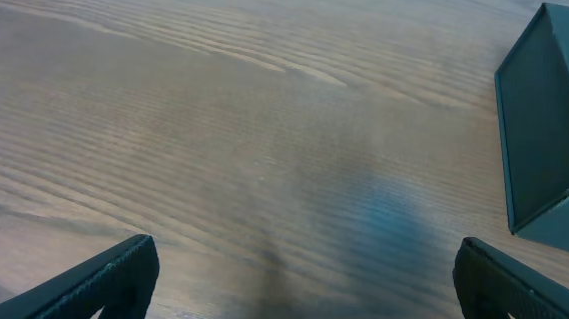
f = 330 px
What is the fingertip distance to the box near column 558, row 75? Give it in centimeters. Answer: 23.7
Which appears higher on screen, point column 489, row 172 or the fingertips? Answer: point column 489, row 172
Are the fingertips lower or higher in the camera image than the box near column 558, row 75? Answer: lower
